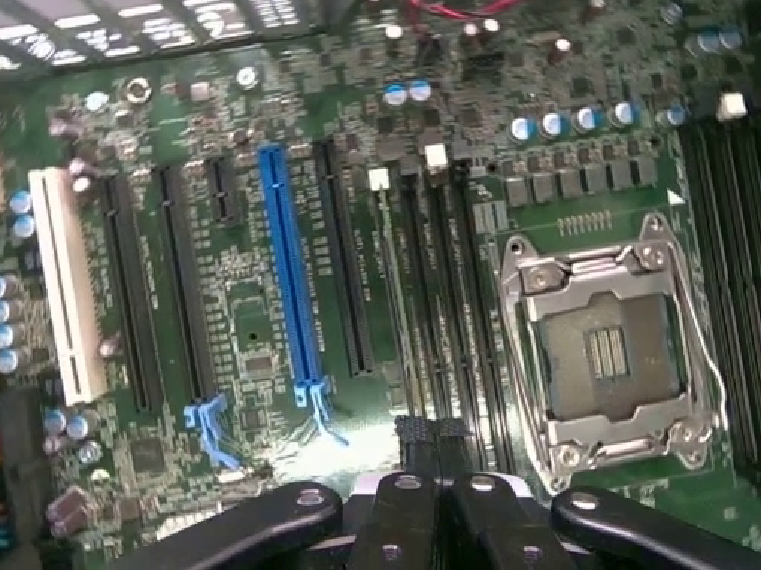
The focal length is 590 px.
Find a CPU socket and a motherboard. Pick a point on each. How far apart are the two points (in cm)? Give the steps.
CPU socket: at (615, 372), depth ≈ 22.9 cm
Motherboard: at (518, 226), depth ≈ 23.1 cm
Offset across the image ≈ 6.9 cm
Depth offset = 23.1 − 22.9 = 0.2 cm
Total distance = √(offset across the image² + depth offset²) = √(6.9² + 0.2²) = 6.9 cm
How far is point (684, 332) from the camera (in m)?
0.227
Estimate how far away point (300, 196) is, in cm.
22.9
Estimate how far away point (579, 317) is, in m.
0.228
